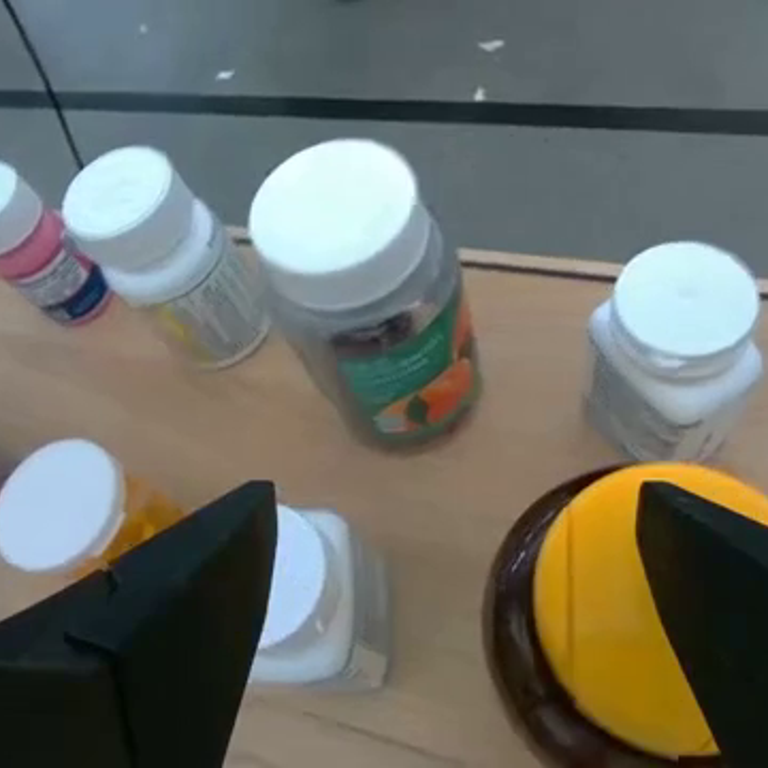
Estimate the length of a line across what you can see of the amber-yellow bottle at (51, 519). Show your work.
True span ≈ 4.7 cm
Edge pixels: (1, 552), (125, 473)
Apparent span = √((125 − 1)² + (552 − 473)²) = 147 px
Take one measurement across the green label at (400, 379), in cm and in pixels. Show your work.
True span ≈ 4.8 cm
Edge pixels: (350, 400), (475, 349)
Apparent span = √((475 − 350)² + (400 − 349)²) = 135 px
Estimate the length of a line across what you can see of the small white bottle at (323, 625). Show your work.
True span ≈ 4.9 cm
Edge pixels: (318, 685), (335, 516)
Apparent span = √((335 − 318)² + (685 − 516)²) = 170 px
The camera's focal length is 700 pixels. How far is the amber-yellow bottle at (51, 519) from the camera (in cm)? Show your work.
Distance from the camera = focal length × true span / apparent span = 700 × 4.7 / 147 = 22.4 cm
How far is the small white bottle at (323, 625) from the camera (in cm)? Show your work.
Distance from the camera = focal length × true span / apparent span = 700 × 4.9 / 170 = 20.2 cm
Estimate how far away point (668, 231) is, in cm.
134.4
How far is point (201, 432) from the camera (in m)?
0.309
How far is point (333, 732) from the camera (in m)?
0.283
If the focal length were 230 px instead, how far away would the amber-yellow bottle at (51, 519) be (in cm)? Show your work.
Distance from the camera = focal length × true span / apparent span = 230 × 4.7 / 147 = 7.4 cm
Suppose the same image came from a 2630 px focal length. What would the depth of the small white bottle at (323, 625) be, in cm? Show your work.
Distance from the camera = focal length × true span / apparent span = 2630 × 4.9 / 170 = 75.8 cm
